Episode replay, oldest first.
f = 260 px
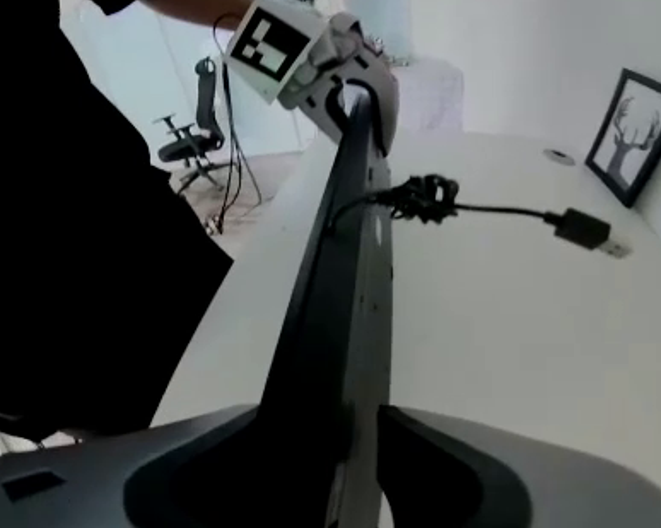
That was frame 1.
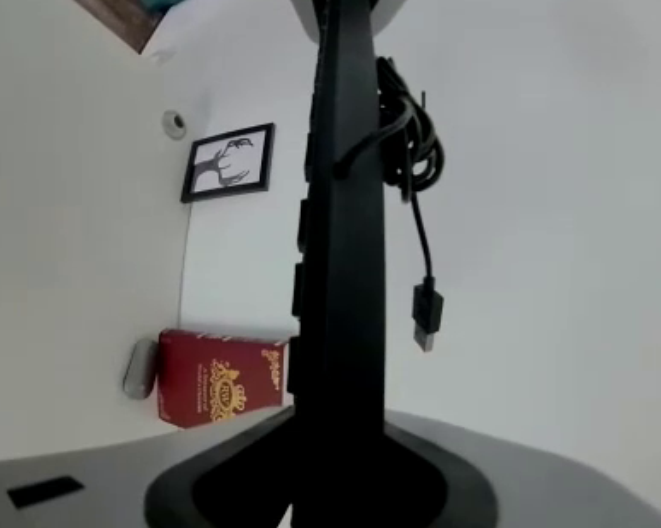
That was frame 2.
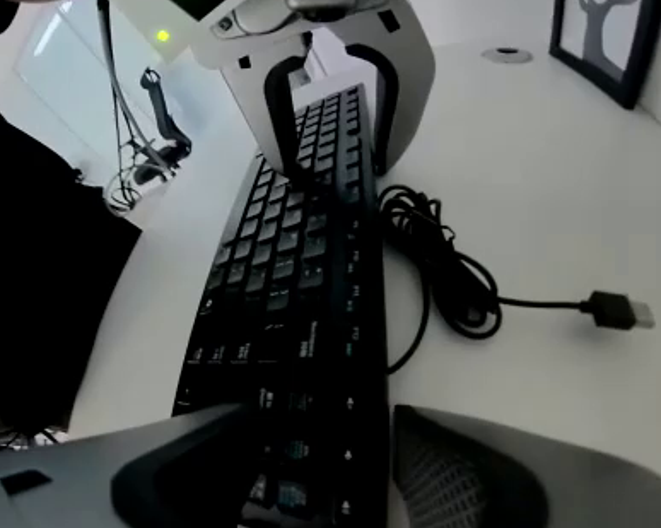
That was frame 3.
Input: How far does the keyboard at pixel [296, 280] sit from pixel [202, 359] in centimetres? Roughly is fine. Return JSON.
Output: {"answer_cm": 6}
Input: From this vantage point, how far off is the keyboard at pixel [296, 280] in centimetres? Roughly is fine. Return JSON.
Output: {"answer_cm": 12}
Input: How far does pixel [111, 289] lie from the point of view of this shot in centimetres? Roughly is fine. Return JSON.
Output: {"answer_cm": 27}
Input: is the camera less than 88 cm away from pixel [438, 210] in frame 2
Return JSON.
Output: {"answer": true}
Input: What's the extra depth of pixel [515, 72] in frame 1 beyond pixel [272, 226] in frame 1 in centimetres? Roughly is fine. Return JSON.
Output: {"answer_cm": 104}
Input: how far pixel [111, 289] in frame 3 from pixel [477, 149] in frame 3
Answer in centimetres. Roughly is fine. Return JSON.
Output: {"answer_cm": 42}
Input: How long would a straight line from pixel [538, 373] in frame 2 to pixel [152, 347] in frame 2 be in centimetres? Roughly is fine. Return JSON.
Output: {"answer_cm": 64}
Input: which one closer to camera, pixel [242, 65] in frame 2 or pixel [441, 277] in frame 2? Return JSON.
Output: {"answer": "pixel [441, 277] in frame 2"}
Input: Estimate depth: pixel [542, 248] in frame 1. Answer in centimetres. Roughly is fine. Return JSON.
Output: {"answer_cm": 25}
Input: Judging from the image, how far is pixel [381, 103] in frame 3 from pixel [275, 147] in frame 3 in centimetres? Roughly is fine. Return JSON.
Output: {"answer_cm": 7}
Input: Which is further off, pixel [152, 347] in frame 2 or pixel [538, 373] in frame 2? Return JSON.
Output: {"answer": "pixel [152, 347] in frame 2"}
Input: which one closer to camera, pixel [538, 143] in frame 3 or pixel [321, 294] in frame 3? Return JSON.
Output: {"answer": "pixel [321, 294] in frame 3"}
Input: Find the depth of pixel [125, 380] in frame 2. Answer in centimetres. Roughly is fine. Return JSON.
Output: {"answer_cm": 34}
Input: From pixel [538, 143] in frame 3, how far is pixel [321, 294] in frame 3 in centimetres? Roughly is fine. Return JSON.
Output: {"answer_cm": 20}
